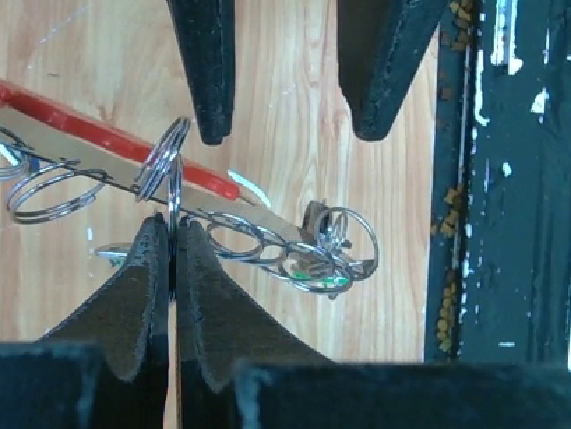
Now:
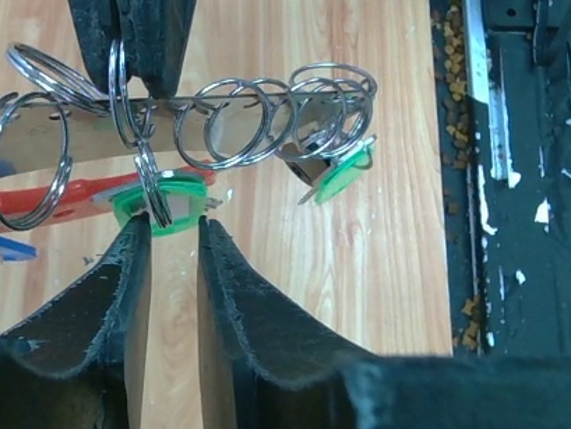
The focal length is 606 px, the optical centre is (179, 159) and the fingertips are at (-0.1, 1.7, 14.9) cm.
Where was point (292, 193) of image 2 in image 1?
[277, 79]
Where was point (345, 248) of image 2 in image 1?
[330, 138]
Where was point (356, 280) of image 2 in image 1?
[339, 170]
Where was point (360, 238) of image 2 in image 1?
[347, 128]
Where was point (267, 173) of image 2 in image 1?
[252, 52]
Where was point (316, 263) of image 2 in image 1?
[299, 153]
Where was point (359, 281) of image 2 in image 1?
[342, 171]
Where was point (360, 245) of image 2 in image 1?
[346, 135]
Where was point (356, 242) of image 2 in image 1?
[342, 132]
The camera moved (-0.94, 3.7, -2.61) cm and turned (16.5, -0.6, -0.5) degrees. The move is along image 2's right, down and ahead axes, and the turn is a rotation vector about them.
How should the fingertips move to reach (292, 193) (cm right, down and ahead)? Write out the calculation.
In image 1: (277, 79)
Lens distortion: small
Corrected for the turn = (277, 79) rotated by (-16.5, 0.6, 0.5) degrees = (284, 256)
Shift in y = 256 - 193 = 63 px
Pixels from centre = 256 - 159 = 97 px
Depth = (focal length * move down - pixels from centre * move ahead) / shift = (606 * 3.7 - 97 * (-2.61)) / 63 = (2242.2 - (-253.17)) / 63 = 2495.37 / 63 = 39.6 cm
Right of the camera = (x - centre x) * depth / focal length = (292 - 179) * 39.6 / 606 = 7.4 cm
Down from the camera = (y - centre y) * depth / focal length = (193 - 159) * 39.6 / 606 = 2.2 cm
Offset = (right, down, depth) - fingertips = (7.4, 2.2, 39.6) - (-0.1, 1.7, 14.9) = (7.5, 0.5, 24.7) cm
Between the fingers? no
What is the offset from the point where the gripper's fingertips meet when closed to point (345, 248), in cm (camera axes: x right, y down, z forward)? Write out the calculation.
In image 1: (330, 138)
Lens distortion: small
Corrected for the turn = (330, 138) rotated by (-16.5, 0.6, 0.5) degrees = (341, 318)
Shift in y = 318 - 248 = 70 px
Pixels from centre = 318 - 159 = 159 px
Depth = (focal length * move down - pixels from centre * move ahead) / shift = (606 * 3.7 - 159 * (-2.61)) / 70 = (2242.2 - (-414.99)) / 70 = 2657.19 / 70 = 38.0 cm
Right of the camera = (x - centre x) * depth / focal length = (345 - 179) * 38.0 / 606 = 10.4 cm
Down from the camera = (y - centre y) * depth / focal length = (248 - 159) * 38.0 / 606 = 5.6 cm
Offset = (right, down, depth) - fingertips = (10.4, 5.6, 38.0) - (-0.1, 1.7, 14.9) = (10.5, 3.9, 23.1) cm
Between the fingers? no
